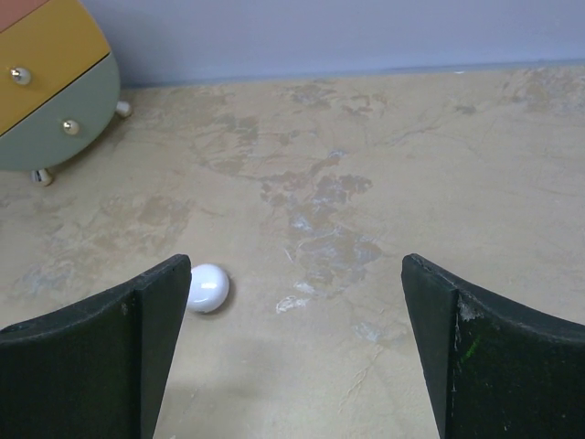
pixel x=421, y=384 depth value (metres):
0.284
sensor-to-pixel x=103, y=271 distance (metres):
0.412
closer to viewer pixel x=72, y=94 vs pixel x=558, y=204:
pixel x=558, y=204
less depth (pixel x=29, y=161 vs pixel x=389, y=380):
pixel x=389, y=380
estimated 3D distance, pixel x=389, y=380 to pixel x=558, y=204 (metres):
0.231
